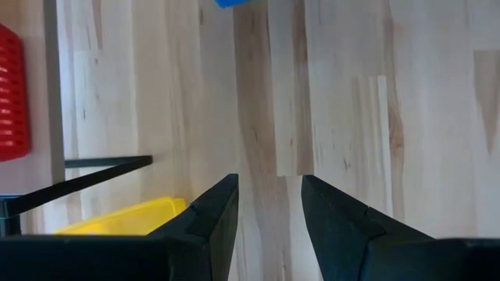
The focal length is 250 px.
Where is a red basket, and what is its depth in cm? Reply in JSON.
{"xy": [14, 127], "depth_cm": 17.2}
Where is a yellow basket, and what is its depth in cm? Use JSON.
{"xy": [134, 221], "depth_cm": 33.3}
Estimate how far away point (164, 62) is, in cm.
32.9
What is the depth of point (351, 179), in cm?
30.3
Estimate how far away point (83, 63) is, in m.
0.342
